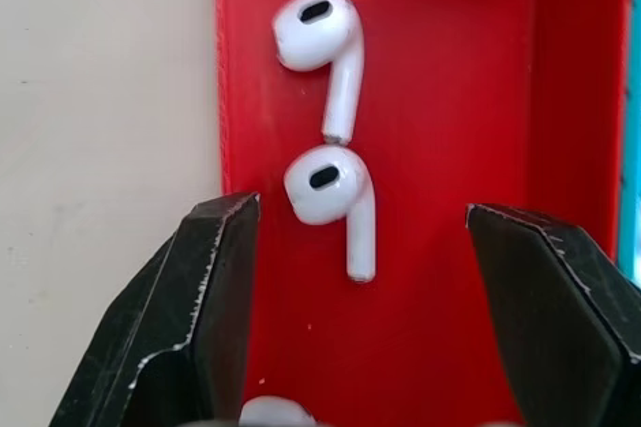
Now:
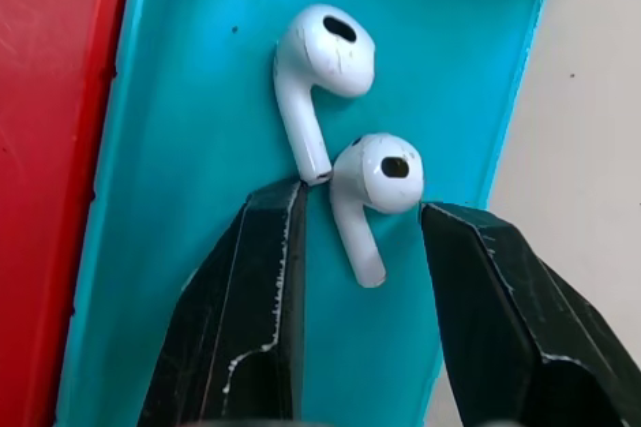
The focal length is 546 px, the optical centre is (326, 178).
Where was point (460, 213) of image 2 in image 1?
on the gripper
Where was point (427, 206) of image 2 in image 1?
on the gripper
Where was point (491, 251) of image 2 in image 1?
on the gripper
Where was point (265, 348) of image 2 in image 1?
on the gripper
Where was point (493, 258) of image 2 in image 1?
on the gripper
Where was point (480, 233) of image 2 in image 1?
on the gripper
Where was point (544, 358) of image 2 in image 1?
on the gripper
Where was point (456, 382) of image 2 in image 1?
on the gripper
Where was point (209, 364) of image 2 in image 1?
on the gripper
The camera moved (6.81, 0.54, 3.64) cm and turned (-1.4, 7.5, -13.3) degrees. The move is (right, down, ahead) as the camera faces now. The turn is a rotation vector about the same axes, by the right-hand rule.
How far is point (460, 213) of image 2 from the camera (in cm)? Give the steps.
Match in image 1: it moves with the camera, so can't triangulate
Depth ≈ 8.7 cm
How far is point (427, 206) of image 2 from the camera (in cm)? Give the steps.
Match in image 1: it moves with the camera, so can't triangulate
Depth ≈ 9.7 cm
